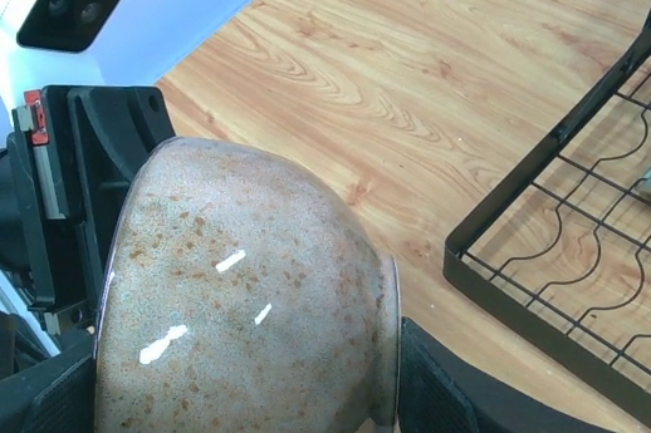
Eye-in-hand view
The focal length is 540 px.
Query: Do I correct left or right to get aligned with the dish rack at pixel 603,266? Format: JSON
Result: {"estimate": "right"}
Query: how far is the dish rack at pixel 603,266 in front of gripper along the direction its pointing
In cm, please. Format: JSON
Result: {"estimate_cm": 20.5}
